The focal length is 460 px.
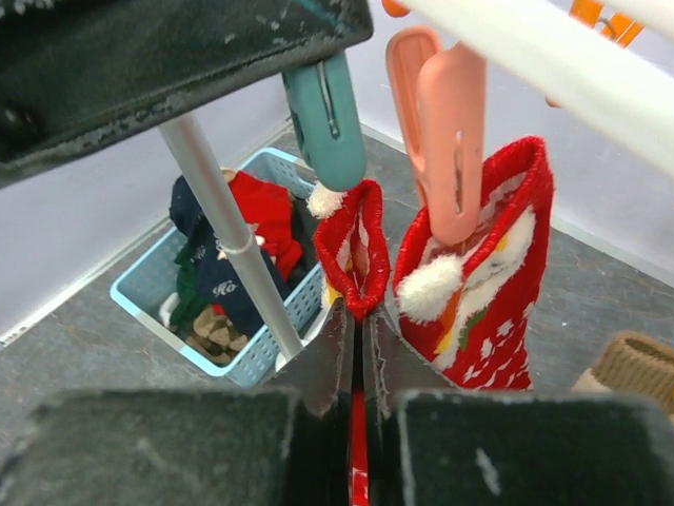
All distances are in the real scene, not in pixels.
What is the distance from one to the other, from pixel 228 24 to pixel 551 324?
1.738 ft

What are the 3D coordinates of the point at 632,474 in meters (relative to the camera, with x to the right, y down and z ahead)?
(0.020, 0.015, 0.029)

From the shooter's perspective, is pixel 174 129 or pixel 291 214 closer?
pixel 174 129

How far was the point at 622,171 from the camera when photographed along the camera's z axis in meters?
0.513

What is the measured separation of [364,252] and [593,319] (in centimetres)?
48.5

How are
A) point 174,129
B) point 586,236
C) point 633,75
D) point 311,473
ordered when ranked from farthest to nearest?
point 586,236 → point 174,129 → point 633,75 → point 311,473

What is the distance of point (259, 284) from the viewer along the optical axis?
0.381 metres

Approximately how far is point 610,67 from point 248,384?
515 mm

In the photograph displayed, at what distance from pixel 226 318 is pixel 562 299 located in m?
0.419

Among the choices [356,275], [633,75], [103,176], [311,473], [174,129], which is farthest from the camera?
[103,176]

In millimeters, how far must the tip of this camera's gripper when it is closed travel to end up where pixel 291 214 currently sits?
474

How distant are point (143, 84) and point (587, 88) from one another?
79 millimetres

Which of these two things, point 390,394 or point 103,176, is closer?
point 390,394

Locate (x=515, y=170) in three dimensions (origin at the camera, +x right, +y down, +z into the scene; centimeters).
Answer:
(5.3, -2.5, 13.2)

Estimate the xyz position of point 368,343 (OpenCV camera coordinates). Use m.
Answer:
(0.007, 0.020, 0.103)

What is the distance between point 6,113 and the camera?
0.259 ft

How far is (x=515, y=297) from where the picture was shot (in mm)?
163

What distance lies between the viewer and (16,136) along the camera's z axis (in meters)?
0.079

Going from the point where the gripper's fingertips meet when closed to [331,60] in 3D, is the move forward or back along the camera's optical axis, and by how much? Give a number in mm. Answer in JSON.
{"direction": "back", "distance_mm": 44}

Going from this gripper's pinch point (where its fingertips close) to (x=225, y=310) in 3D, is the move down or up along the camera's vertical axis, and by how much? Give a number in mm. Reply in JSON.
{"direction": "down", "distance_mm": 49}

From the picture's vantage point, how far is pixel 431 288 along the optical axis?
0.115 m

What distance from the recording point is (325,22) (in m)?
0.099

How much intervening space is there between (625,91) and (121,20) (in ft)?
0.285

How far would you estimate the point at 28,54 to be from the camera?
80 millimetres

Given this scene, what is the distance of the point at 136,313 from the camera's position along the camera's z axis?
0.540 meters

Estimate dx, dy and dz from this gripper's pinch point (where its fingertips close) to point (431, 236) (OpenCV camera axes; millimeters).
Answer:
(20, -22, -17)

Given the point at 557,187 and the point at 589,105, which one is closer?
the point at 589,105
